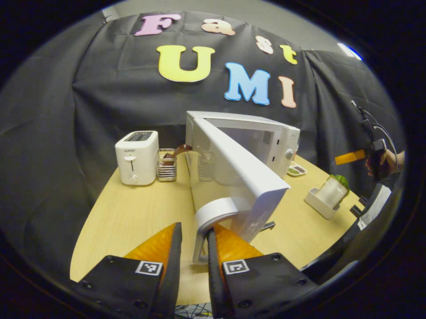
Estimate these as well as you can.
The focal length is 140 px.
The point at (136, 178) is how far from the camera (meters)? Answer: 0.435 m
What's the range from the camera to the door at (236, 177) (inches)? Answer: 5.4 in
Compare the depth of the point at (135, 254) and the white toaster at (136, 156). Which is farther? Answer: the white toaster at (136, 156)
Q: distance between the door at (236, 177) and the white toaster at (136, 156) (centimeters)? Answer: 38.3 cm
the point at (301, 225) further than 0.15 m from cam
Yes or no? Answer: yes
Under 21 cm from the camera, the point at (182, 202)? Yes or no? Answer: no
